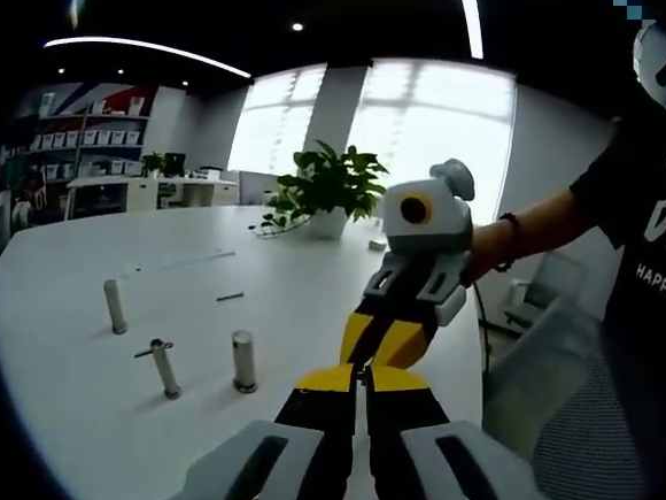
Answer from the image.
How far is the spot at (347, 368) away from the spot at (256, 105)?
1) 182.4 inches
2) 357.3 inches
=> 1)
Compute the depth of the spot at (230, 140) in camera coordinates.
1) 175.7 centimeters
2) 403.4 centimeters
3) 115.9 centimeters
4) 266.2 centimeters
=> 2)
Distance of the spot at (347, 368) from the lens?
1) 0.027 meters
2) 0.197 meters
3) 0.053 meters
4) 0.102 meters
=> 4)
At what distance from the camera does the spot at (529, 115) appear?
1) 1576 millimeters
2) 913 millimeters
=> 1)
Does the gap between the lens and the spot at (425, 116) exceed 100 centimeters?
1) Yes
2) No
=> 1)
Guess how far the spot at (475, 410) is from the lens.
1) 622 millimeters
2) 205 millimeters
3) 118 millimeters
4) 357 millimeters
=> 2)
